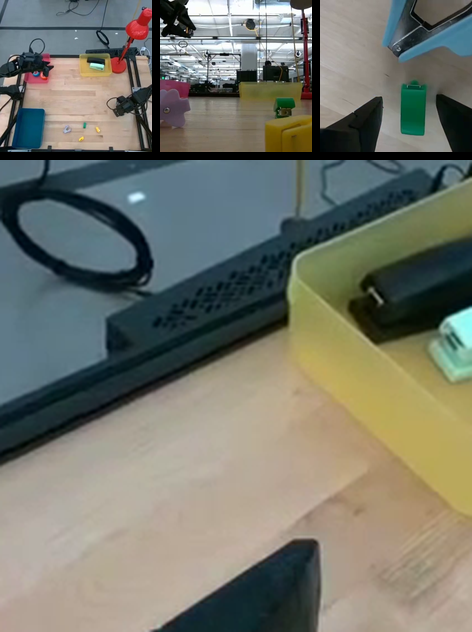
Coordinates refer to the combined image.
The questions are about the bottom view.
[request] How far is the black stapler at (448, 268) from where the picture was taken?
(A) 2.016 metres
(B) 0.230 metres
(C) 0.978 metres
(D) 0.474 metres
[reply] D
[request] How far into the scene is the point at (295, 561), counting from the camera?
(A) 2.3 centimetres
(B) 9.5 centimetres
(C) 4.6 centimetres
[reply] B
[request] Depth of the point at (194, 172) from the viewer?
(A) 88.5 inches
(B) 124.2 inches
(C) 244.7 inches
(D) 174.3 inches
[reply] A
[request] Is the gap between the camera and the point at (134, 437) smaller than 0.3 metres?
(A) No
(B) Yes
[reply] A
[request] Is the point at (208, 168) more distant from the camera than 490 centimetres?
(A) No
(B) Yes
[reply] A
